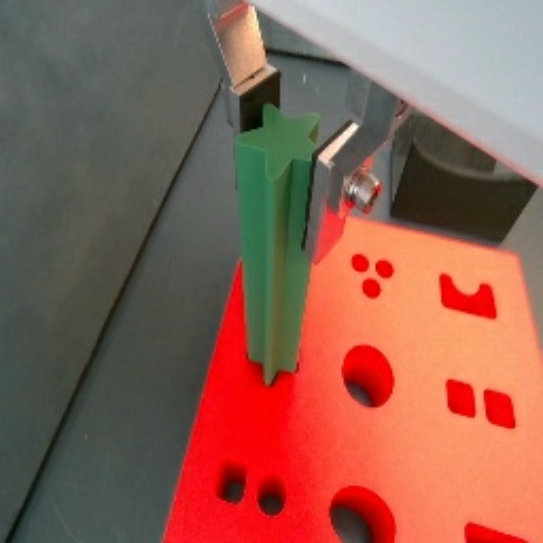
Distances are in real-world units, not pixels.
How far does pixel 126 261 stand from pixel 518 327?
341mm

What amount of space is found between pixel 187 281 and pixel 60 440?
0.476ft

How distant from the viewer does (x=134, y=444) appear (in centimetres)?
26.0

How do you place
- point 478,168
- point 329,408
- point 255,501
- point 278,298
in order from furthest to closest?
point 478,168, point 329,408, point 255,501, point 278,298

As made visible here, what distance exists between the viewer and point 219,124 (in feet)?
1.478

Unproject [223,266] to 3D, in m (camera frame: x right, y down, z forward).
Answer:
(-0.042, -0.006, 0.339)

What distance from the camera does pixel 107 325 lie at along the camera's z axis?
1.017 ft

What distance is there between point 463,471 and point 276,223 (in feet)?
0.569

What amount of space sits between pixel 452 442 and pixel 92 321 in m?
0.291

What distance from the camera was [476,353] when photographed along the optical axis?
0.238 meters

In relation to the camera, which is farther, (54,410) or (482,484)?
(54,410)

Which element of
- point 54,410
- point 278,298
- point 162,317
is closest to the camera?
point 278,298

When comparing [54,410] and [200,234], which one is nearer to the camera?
[54,410]

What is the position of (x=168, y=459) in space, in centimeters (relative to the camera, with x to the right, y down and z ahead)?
(-7.4, 10.7, 25.5)

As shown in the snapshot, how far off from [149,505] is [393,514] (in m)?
0.168

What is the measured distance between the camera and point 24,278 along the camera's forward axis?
25.4 cm

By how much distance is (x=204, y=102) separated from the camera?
457 millimetres

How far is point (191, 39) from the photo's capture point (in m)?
0.452

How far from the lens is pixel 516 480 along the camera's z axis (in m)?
0.200

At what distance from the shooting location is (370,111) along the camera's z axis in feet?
0.332

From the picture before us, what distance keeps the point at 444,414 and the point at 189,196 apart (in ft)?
0.986

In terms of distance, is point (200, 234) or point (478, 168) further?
point (478, 168)

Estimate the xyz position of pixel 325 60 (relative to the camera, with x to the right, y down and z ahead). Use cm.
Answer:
(9.6, -25.4, 52.4)
